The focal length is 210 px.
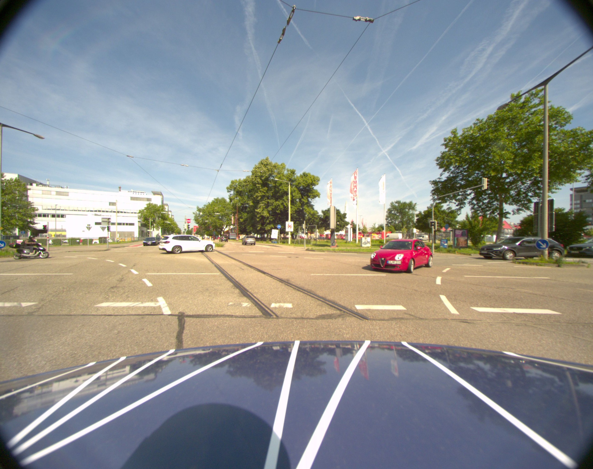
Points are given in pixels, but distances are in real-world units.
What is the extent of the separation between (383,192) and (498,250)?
22742 millimetres

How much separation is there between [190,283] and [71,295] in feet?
10.0

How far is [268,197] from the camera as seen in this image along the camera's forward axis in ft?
178

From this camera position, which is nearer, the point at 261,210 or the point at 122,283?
the point at 122,283

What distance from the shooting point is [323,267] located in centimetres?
1111

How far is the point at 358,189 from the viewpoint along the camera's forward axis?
36425 millimetres

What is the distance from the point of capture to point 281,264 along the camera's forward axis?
1207 cm

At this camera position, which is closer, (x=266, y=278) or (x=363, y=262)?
(x=266, y=278)

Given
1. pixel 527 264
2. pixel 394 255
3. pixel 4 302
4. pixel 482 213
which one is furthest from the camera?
pixel 482 213

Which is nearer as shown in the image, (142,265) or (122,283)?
(122,283)

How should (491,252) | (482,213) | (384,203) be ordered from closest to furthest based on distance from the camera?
(491,252) → (482,213) → (384,203)

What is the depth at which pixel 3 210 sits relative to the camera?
39.3 metres

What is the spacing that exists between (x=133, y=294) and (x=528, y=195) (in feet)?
105

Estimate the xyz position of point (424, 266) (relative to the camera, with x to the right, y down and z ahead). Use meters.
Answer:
(5.96, 1.37, 9.79)

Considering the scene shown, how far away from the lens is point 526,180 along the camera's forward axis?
66.4 ft

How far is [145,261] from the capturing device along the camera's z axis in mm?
13652

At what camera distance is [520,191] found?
20.3 metres

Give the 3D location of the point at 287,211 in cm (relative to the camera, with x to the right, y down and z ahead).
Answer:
(-260, -673, 5467)

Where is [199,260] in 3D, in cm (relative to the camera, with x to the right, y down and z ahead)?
(-658, 158, 1391)

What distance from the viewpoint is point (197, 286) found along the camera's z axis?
22.8 ft

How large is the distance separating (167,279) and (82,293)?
2310 mm

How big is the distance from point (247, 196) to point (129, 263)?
62.8 metres

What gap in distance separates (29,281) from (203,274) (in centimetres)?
613
